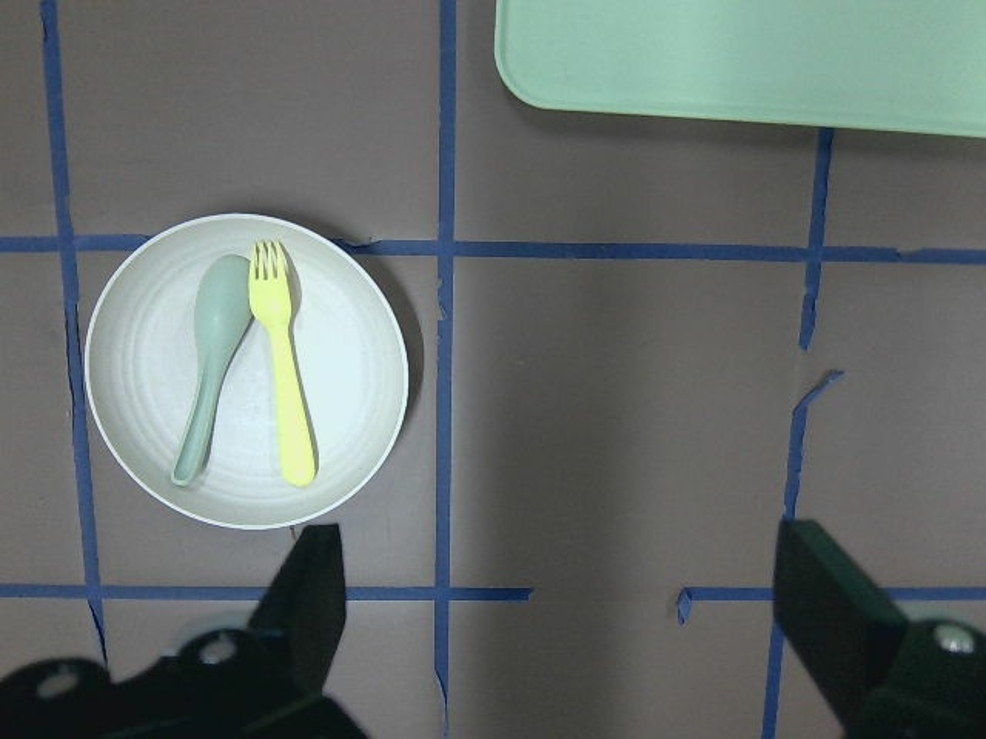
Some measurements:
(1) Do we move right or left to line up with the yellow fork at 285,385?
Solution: Left!
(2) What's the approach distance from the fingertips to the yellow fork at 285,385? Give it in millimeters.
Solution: Still 297 mm.
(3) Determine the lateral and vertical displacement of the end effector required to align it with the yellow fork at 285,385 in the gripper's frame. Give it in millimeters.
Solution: Move 159 mm left and 36 mm down.
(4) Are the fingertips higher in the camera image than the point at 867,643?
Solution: Yes.
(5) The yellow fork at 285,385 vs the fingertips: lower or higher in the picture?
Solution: In the picture, the yellow fork at 285,385 appears higher than the fingertips.
